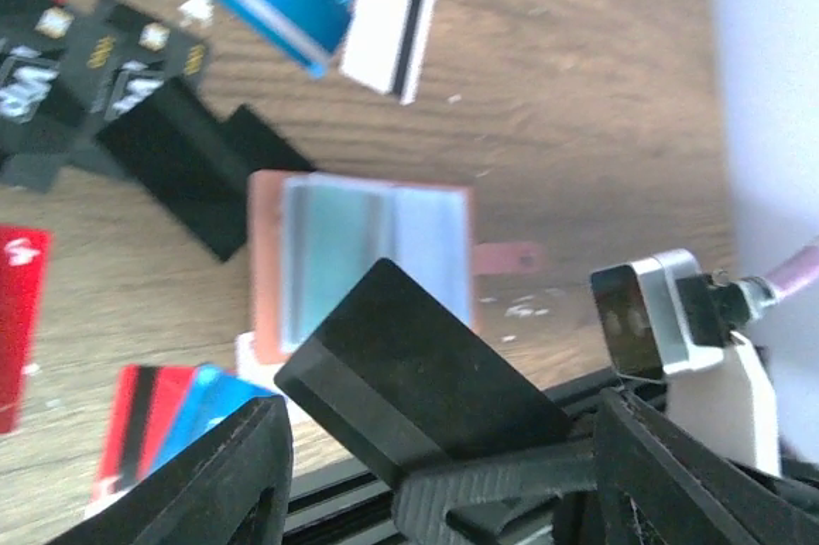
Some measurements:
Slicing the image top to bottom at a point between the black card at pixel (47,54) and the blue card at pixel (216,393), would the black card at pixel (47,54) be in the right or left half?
left
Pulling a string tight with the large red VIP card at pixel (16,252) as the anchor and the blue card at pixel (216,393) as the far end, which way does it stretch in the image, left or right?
right
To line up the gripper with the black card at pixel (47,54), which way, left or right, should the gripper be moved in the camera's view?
left
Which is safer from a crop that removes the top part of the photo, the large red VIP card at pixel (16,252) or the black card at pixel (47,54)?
the large red VIP card
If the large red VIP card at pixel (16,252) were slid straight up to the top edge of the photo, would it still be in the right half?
no
